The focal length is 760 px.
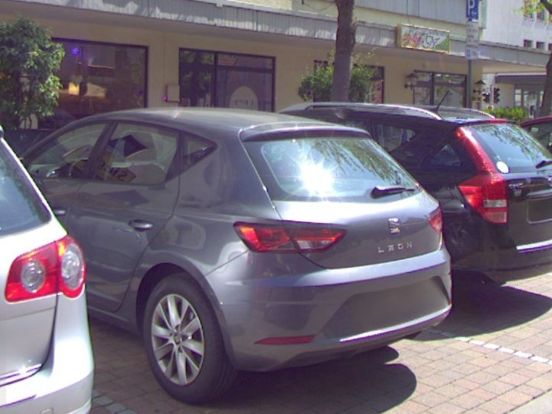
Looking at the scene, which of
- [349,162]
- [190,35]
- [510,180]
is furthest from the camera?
[190,35]

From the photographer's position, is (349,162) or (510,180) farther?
(510,180)

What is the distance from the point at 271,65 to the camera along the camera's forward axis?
693 inches

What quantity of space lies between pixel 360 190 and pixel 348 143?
30.4 inches

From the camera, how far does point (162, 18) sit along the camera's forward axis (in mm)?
13141

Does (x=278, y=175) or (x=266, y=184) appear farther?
(x=278, y=175)

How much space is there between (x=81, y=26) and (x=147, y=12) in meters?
2.11

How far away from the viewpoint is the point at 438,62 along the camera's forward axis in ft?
72.8

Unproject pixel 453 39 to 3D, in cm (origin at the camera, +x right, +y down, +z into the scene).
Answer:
(432, -398, 1884)

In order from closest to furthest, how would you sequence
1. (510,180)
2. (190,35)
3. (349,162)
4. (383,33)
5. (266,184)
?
1. (266,184)
2. (349,162)
3. (510,180)
4. (190,35)
5. (383,33)

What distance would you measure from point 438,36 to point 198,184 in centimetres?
1529

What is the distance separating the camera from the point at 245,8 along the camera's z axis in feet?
45.3

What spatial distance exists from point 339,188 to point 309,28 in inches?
462

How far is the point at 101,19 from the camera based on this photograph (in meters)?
13.4

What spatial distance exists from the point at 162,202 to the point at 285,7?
1427 centimetres

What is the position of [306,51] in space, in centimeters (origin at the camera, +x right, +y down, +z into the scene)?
(73, -361, 1821)

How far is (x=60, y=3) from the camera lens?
36.2 feet

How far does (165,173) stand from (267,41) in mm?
13265

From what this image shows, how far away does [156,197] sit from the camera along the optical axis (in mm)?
4105

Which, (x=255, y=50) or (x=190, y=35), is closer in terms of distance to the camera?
(x=190, y=35)

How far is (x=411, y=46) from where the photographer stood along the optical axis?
17654 millimetres

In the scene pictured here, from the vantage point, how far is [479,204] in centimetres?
552

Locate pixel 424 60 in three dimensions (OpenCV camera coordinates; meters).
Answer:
(4.18, -4.02, 21.70)
